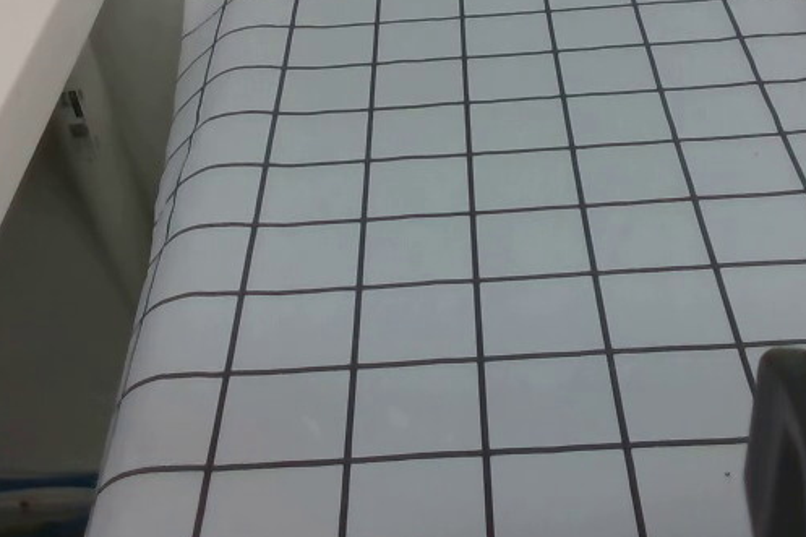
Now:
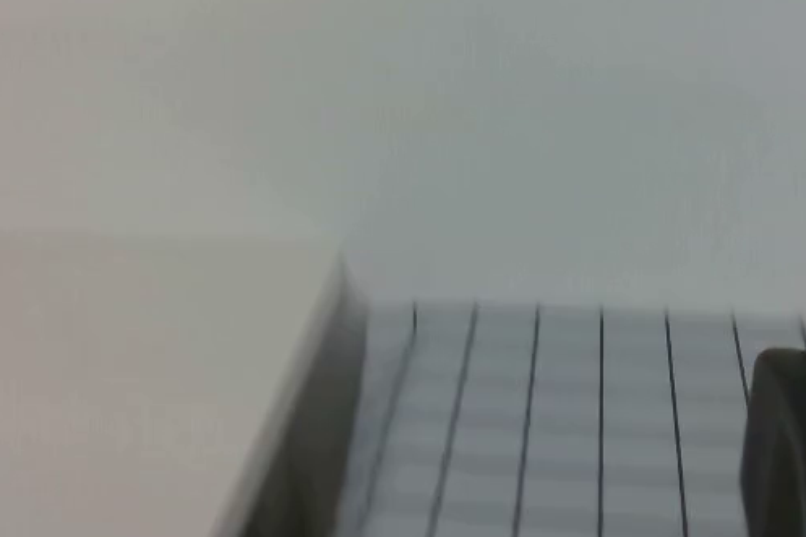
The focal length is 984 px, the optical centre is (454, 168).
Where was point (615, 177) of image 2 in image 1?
out of view
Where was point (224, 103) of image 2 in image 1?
out of view
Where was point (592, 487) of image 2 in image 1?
[453, 69]
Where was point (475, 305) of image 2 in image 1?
out of view
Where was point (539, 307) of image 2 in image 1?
out of view
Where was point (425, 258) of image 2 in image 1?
out of view
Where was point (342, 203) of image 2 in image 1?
out of view
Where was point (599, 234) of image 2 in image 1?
out of view
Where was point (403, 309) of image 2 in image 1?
out of view
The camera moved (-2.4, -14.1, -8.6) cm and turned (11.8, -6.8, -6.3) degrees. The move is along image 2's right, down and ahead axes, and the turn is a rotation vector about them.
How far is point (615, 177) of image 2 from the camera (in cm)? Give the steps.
In image 1: out of view, so can't triangulate
Depth by eye ≈ 74.2 cm
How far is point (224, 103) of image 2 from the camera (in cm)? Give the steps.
In image 1: out of view, so can't triangulate
Depth by eye ≈ 74.3 cm
